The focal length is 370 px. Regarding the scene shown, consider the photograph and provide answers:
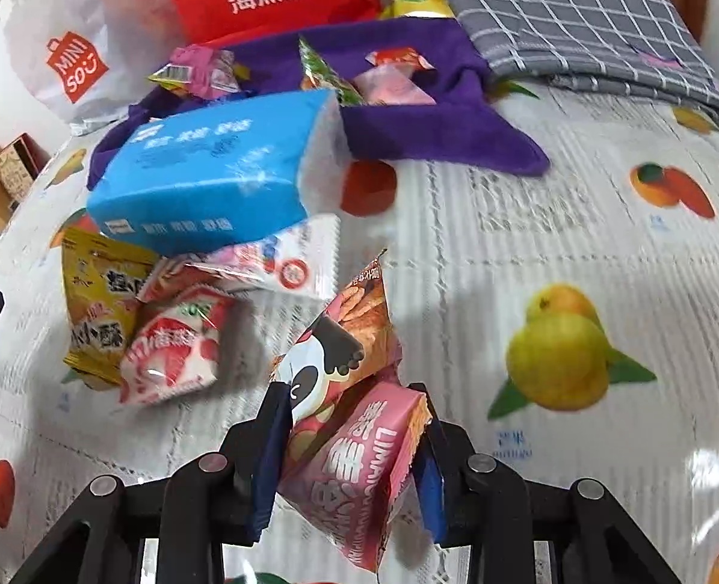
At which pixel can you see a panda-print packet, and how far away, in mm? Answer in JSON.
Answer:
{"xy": [340, 347], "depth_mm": 104}

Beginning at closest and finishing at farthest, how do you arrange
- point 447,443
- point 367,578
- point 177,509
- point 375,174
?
point 177,509, point 447,443, point 367,578, point 375,174

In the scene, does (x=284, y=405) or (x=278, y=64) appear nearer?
(x=284, y=405)

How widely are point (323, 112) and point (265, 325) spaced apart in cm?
11.6

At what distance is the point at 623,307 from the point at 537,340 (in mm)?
55

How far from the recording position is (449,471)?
7.6cm

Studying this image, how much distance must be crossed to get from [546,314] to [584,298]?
2.5 centimetres

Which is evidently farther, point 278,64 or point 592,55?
point 278,64

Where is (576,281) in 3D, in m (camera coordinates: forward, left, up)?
(0.167, -0.111, 0.006)

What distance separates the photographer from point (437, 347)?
0.530ft

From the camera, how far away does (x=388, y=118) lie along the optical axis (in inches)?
8.34

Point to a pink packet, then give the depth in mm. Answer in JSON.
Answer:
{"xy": [364, 467], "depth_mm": 85}

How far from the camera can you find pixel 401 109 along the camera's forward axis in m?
0.208

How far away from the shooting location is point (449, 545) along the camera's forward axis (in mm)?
65

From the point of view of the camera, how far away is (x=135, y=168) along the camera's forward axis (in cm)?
18.5

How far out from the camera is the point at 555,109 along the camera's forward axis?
24.7cm

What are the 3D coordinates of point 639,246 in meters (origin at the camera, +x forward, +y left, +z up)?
(0.170, -0.163, 0.027)

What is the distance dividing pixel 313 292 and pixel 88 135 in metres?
0.498

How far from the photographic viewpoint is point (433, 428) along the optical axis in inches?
3.65
